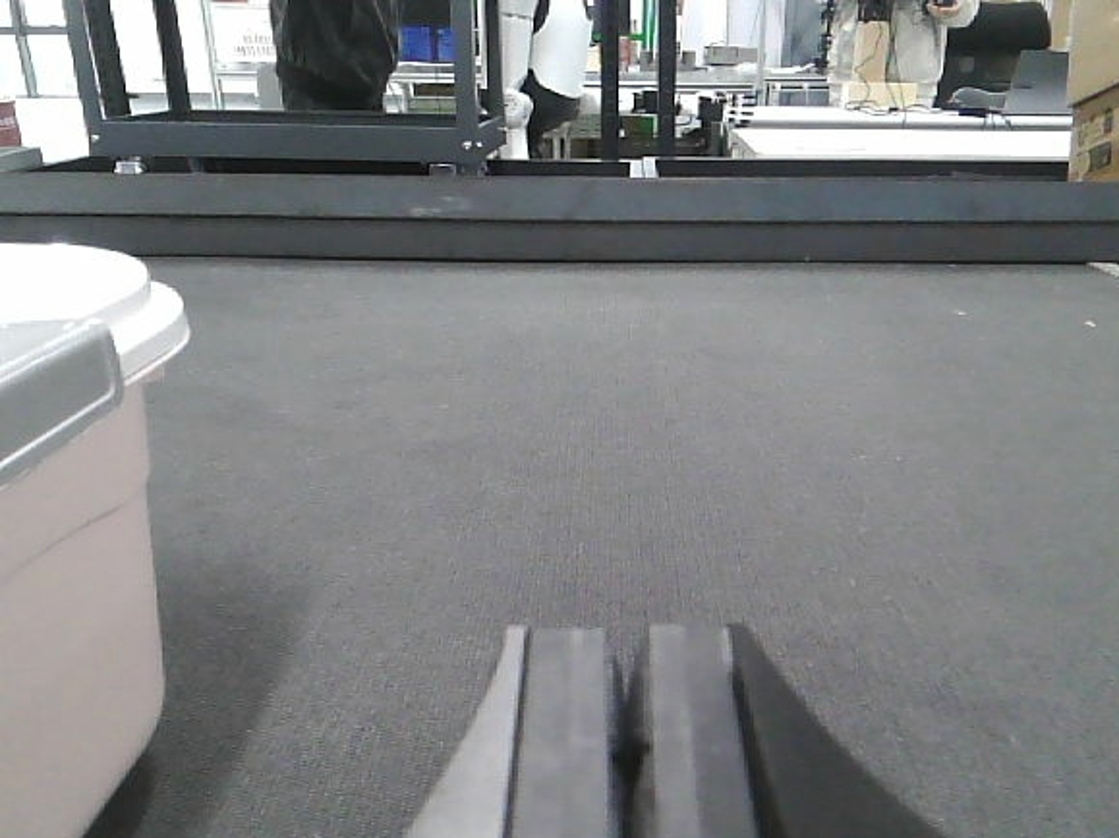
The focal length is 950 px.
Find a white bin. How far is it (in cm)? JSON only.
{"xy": [91, 329], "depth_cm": 23.6}
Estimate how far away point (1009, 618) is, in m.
0.379
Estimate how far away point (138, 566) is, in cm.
27.8
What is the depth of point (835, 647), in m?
0.369
